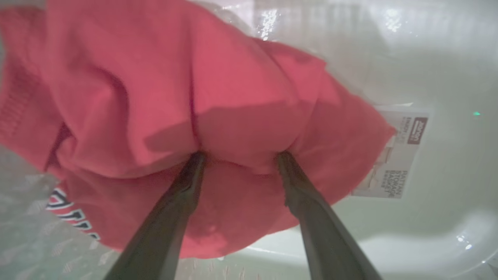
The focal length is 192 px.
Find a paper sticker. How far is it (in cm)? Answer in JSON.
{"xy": [400, 156], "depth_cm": 11.9}
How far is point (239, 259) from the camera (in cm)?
17.0
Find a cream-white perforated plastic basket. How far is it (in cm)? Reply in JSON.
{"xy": [448, 195], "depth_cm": 11.7}
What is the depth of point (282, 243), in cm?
15.7
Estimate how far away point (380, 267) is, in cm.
15.0
